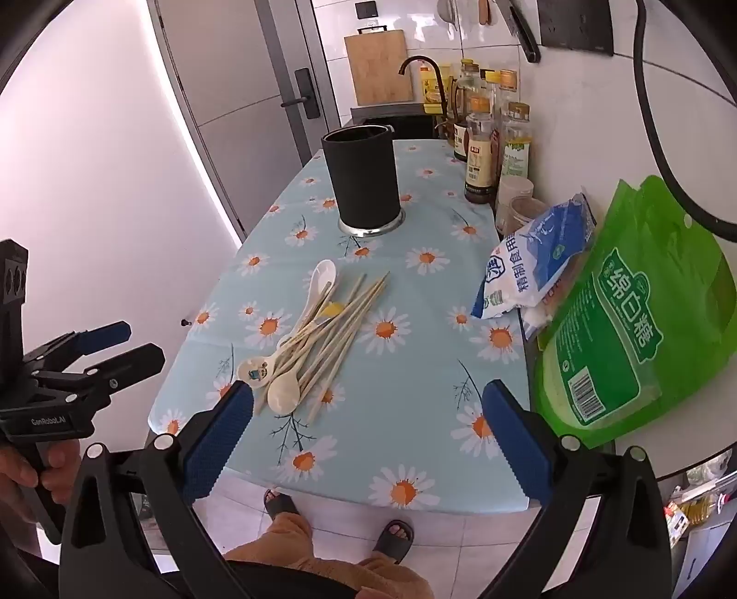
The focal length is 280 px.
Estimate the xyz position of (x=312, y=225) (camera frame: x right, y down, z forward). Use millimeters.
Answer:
(-101, -149, 509)

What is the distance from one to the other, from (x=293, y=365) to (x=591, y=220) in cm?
34.6

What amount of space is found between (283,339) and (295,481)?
174 millimetres

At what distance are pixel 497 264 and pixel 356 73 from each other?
45.73 inches

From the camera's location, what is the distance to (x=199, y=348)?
0.362 m

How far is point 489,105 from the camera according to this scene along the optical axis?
1.107ft

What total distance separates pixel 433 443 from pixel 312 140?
1471 millimetres

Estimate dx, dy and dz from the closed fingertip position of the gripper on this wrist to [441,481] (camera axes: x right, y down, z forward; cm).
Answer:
(6.8, 12.3, 8.4)

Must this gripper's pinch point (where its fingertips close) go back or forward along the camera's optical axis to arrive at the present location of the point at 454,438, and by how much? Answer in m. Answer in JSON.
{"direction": "forward", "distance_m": 0.108}

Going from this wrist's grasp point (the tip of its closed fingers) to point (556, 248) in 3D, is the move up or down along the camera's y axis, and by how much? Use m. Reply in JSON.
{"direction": "up", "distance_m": 0.090}

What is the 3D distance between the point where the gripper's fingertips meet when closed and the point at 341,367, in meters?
0.186

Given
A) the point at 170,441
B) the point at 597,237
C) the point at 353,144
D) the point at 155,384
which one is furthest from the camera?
the point at 155,384

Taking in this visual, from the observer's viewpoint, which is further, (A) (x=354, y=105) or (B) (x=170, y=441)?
(A) (x=354, y=105)

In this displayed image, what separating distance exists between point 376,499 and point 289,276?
33.2 cm

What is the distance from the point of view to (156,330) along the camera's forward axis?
1.280 metres

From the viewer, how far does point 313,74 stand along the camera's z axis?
978mm

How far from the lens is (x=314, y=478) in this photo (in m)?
0.232

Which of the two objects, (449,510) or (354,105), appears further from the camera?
(354,105)

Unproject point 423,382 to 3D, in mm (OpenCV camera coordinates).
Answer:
(60, 80, 282)

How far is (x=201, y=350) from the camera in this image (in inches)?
14.06

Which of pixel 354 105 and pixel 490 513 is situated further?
pixel 354 105

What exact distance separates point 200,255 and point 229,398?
1.841 m

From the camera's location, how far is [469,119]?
0.374m

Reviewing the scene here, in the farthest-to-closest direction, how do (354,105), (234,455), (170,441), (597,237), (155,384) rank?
(155,384) → (354,105) → (234,455) → (597,237) → (170,441)

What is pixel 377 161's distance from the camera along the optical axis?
371 mm

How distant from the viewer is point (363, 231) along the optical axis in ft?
1.503

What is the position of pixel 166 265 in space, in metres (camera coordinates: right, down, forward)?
(-1.151, -0.231, 1.326)
